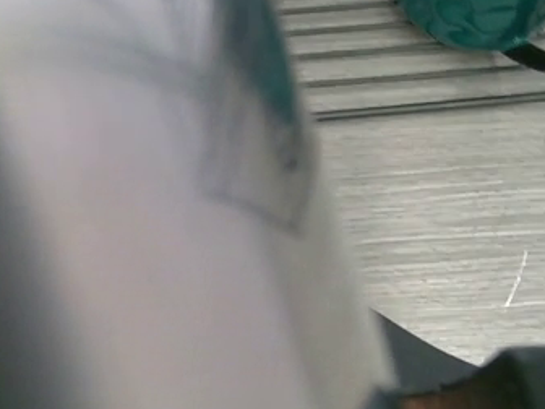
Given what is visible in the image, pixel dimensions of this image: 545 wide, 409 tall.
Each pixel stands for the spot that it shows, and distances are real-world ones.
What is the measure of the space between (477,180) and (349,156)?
61 mm

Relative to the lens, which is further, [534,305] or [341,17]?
[341,17]

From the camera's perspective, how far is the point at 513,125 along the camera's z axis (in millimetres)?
319

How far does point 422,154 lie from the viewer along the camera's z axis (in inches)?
12.29

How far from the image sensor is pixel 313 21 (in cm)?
33.2

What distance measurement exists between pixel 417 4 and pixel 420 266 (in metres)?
0.122

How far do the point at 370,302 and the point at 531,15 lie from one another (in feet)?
0.468

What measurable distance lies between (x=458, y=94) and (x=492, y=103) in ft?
0.058

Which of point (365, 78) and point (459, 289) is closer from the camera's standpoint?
point (459, 289)

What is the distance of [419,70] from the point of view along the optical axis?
0.324 metres

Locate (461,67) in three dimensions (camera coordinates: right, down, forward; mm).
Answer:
(94, -69, 326)

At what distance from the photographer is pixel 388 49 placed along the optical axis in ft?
1.076

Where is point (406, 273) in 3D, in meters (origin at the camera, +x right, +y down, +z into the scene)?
(0.059, 0.031, 0.293)

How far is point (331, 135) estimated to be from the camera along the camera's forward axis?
314 millimetres

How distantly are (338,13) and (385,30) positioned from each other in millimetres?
26

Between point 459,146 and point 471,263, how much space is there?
0.057 metres

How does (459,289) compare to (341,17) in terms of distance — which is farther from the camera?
(341,17)

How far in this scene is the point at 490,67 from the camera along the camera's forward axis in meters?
0.323

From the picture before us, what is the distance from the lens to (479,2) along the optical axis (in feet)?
0.918

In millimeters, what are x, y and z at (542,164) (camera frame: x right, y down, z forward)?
(128, -19, 313)

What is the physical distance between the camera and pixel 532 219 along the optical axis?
304mm
